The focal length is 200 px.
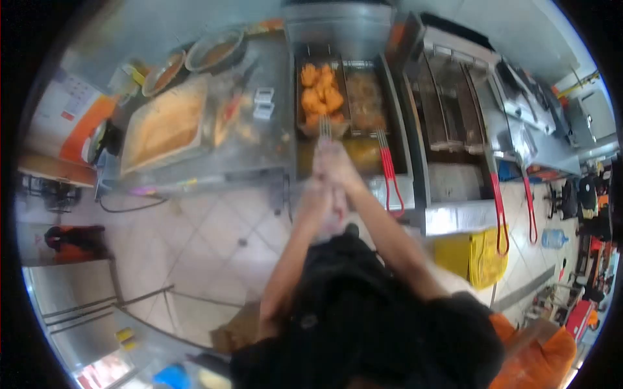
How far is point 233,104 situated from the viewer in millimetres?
683

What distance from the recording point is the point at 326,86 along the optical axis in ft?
1.93

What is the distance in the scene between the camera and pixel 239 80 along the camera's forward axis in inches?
27.47

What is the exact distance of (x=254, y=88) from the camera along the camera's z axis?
0.69 meters

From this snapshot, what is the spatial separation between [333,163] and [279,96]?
45.6cm

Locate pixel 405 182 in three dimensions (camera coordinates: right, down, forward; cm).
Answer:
(27.4, -6.4, 61.3)

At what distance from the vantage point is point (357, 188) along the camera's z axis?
0.38 meters

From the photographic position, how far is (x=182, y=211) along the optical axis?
148.3cm

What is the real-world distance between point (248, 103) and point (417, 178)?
686 millimetres

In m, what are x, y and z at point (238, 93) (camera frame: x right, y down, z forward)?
(-0.348, -0.454, 0.688)

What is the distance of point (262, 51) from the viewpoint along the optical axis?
2.416 ft

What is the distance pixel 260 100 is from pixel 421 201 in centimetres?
68.9

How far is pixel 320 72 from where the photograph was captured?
1.980 feet

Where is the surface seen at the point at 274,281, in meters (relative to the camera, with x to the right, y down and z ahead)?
(-0.095, 0.157, 0.367)

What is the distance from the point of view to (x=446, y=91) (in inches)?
23.90

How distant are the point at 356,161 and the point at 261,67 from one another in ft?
1.94
